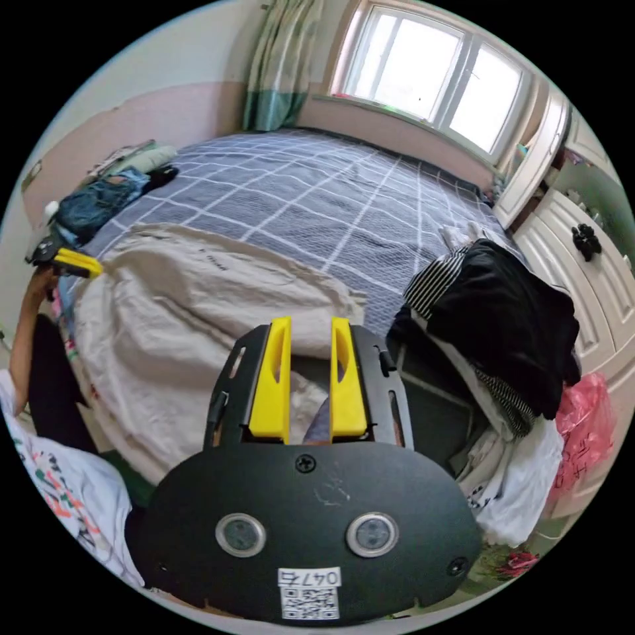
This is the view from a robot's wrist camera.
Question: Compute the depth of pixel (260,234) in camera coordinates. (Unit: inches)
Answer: 14.5 inches

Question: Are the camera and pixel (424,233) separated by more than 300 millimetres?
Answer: yep

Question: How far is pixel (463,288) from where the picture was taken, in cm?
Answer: 17.0 centimetres

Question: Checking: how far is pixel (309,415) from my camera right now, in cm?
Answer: 22.0 centimetres

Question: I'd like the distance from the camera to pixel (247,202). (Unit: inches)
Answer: 16.7 inches

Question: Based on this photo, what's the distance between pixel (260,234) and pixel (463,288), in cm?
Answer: 38.5 centimetres

